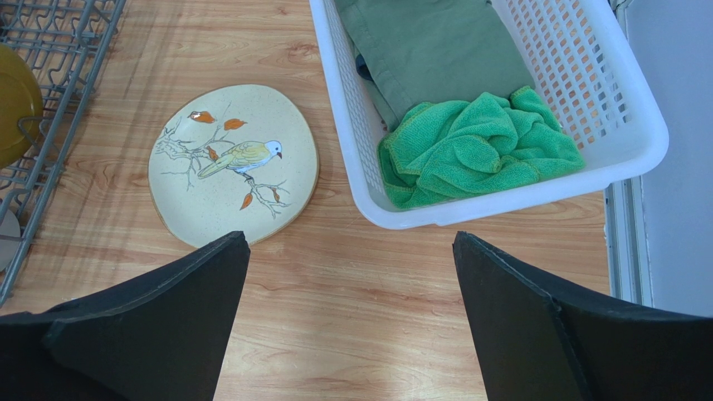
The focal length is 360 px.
Operator: With the gripper at the image centre, which of its sides is more likely to bump the bright green cloth seen at 466,149, left or right?
Robot: right
Operator: If the camera panned left, would the bright green cloth seen at 466,149's distance from the centre of the view grow?
Robot: yes
